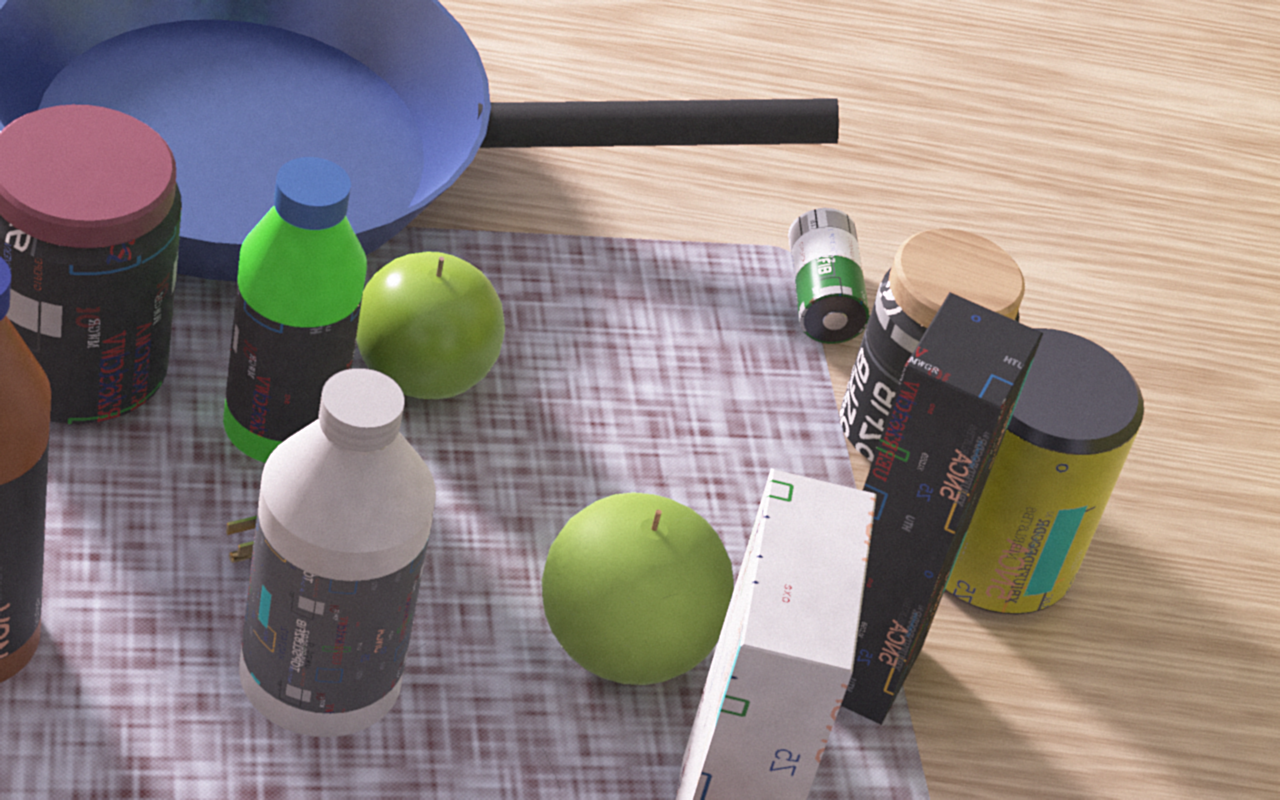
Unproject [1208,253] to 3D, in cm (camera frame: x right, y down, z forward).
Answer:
(29.0, -7.5, 143.2)

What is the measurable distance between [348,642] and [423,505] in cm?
6.5

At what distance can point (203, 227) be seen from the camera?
130.6 cm

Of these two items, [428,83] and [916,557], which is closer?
[916,557]

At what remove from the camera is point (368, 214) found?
1333mm

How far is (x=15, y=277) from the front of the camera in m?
1.149

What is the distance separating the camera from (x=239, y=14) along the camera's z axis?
1417mm

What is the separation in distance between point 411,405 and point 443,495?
2.17 inches

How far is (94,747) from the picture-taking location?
3.582ft

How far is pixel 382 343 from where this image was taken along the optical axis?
1222 millimetres

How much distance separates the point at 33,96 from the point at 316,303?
10.66 inches

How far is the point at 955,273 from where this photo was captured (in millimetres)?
1223

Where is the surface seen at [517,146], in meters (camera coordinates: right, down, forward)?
(-0.059, -0.121, 1.346)

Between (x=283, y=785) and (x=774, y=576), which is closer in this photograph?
(x=774, y=576)

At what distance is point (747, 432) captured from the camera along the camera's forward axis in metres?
1.280

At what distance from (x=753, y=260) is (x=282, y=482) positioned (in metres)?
0.384

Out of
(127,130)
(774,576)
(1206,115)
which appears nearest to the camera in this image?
(774,576)
